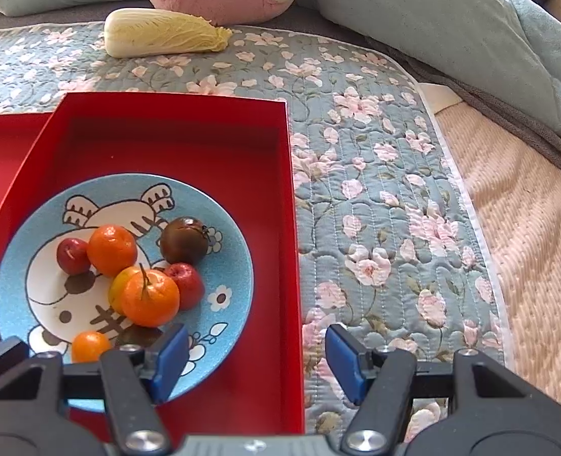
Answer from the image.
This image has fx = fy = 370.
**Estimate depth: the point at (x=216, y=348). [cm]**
I'd estimate 24.5 cm.

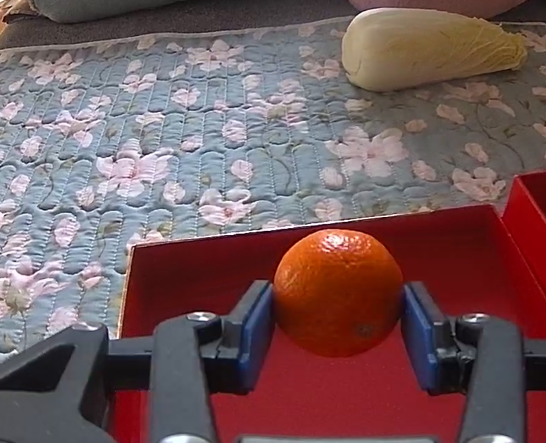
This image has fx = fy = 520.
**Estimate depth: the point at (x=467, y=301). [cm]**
I'd estimate 31.0 cm.

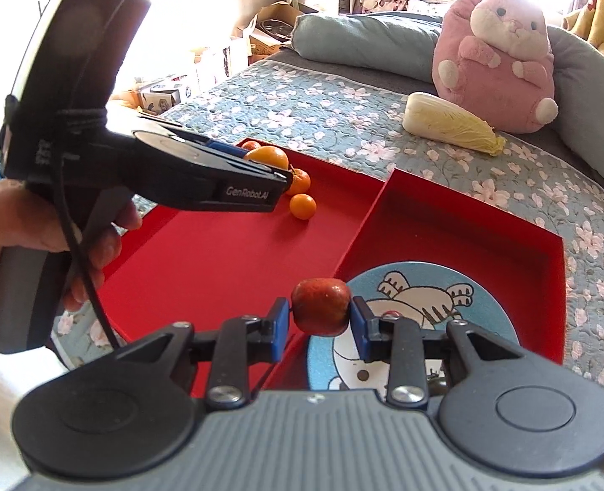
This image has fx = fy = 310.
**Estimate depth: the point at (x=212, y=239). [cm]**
I'd estimate 37.7 cm.

